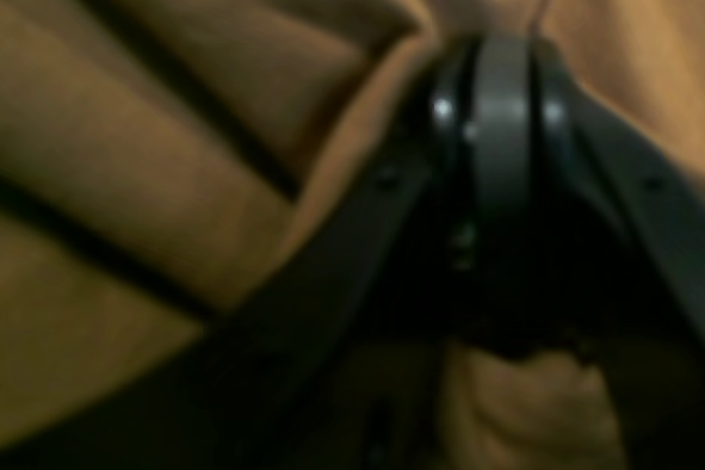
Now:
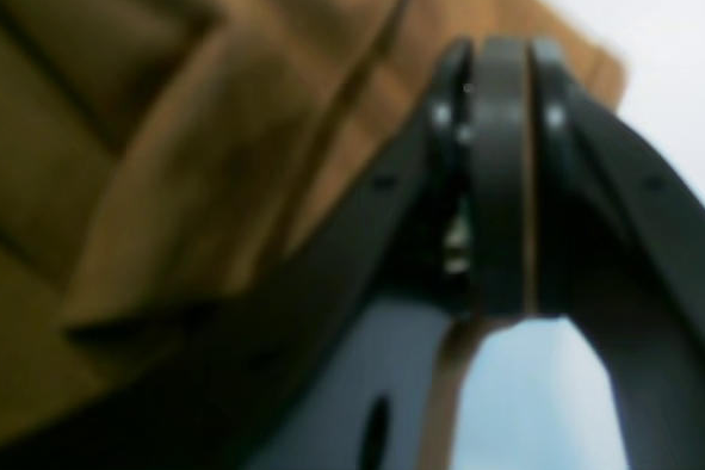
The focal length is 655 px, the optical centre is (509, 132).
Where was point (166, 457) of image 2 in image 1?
on the gripper
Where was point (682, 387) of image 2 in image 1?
on the gripper
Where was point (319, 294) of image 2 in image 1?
on the gripper
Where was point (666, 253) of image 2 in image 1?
on the gripper
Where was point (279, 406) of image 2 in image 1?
on the gripper
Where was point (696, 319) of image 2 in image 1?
on the gripper
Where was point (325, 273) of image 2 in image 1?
on the gripper
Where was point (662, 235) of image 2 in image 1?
on the gripper
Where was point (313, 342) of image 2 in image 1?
on the gripper
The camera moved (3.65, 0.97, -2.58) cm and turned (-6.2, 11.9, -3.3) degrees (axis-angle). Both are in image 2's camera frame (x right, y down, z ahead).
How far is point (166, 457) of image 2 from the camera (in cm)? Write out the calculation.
Match in image 1: it moves with the camera, so can't triangulate
Depth by eye: about 4.7 cm
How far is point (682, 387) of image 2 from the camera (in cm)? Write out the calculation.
Match in image 1: it moves with the camera, so can't triangulate
Depth by eye: about 6.7 cm
